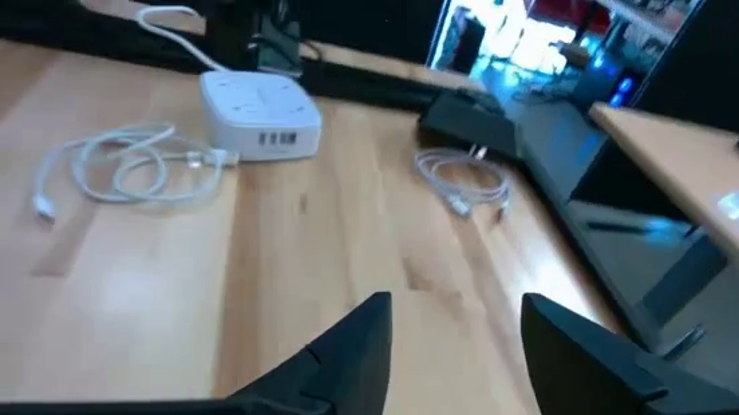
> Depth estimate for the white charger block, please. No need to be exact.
Roughly 407 millimetres
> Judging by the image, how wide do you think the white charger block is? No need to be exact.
Roughly 104 millimetres
